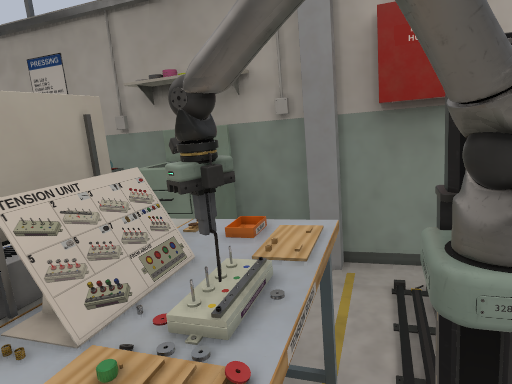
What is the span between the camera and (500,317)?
1.648ft

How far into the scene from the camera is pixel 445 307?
1.796 feet

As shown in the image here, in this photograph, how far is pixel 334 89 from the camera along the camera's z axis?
248.0 cm

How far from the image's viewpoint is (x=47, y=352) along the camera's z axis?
0.62 metres

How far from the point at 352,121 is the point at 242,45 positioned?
7.350ft

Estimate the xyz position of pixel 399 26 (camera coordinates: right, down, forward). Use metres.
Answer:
(0.891, -1.028, 2.219)

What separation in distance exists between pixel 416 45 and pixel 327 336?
184.8cm

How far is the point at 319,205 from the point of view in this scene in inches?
104.24

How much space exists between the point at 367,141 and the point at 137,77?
79.26 inches

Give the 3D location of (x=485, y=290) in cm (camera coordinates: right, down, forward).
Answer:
(32.3, 13.9, 50.3)

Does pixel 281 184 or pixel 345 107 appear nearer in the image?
pixel 345 107

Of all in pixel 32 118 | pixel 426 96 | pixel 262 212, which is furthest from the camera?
pixel 262 212

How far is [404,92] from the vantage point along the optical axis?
228.6 centimetres

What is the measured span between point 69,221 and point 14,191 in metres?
0.15

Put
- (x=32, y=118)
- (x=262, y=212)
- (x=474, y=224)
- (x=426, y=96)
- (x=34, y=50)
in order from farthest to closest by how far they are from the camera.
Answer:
(x=34, y=50)
(x=262, y=212)
(x=426, y=96)
(x=32, y=118)
(x=474, y=224)

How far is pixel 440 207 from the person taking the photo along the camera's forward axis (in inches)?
28.48

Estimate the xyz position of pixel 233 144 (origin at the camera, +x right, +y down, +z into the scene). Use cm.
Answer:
(-18.5, -39.1, 294.5)

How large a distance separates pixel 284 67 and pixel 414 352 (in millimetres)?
2035

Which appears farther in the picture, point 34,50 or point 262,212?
point 34,50

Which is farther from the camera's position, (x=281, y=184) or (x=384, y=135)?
(x=281, y=184)

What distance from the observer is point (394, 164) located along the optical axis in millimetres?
2569

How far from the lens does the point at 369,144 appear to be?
2.60 meters

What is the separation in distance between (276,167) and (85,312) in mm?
2292
